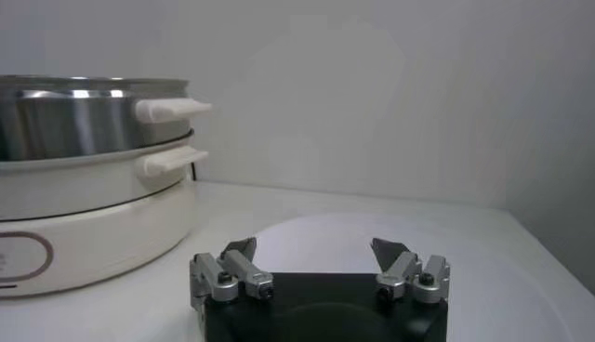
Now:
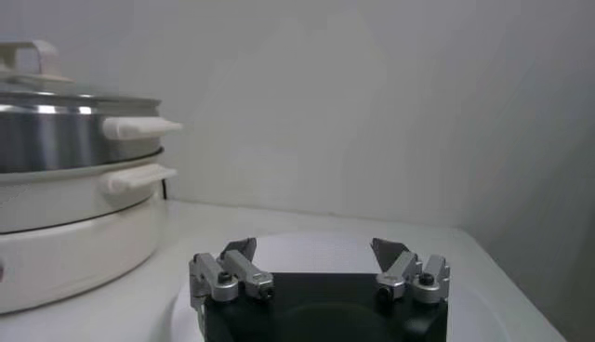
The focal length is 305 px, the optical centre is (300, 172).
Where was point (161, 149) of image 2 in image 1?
[191, 131]
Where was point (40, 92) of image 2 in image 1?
[74, 77]
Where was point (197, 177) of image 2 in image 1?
[225, 158]
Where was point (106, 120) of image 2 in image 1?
[138, 103]
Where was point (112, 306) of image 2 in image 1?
[153, 286]
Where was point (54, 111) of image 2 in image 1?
[88, 95]
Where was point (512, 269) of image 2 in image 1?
[555, 253]
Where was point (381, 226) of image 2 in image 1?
[414, 206]
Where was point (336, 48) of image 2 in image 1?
[367, 19]
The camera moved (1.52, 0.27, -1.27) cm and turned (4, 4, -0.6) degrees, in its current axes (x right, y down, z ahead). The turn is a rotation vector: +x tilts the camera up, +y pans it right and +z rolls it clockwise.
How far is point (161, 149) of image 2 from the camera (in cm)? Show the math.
Same point in image 1: (191, 131)
Lens distortion: small
Without the rotation = (191, 131) rotated by (-4, -4, 0.6) degrees = (168, 150)
Parallax in x = 168 - 161 = 7 px, too small to triangulate
Depth by eye ≈ 42.6 cm
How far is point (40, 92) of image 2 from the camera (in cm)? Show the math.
Same point in image 1: (74, 77)
Lens distortion: small
Without the rotation = (74, 77) rotated by (-4, -4, 0.6) degrees = (45, 93)
Parallax in x = 45 - 40 = 5 px, too small to triangulate
Depth by eye ≈ 27.7 cm
